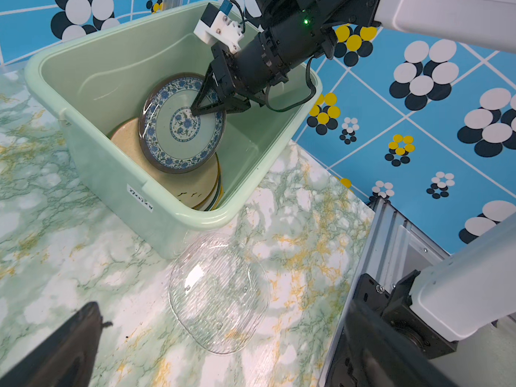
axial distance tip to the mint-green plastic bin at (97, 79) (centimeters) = 28
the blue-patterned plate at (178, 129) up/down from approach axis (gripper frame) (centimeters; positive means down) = 3
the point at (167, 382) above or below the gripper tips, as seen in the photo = below
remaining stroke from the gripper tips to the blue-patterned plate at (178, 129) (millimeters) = 309
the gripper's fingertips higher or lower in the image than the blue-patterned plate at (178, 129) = lower
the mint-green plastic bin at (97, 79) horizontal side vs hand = left
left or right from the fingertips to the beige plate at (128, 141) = left
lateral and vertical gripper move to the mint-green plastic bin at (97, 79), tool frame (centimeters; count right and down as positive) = -16, -4
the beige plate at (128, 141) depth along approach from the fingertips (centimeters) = 31
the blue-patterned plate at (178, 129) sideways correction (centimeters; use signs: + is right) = -6
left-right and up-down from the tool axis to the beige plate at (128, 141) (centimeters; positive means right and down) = -14, 5
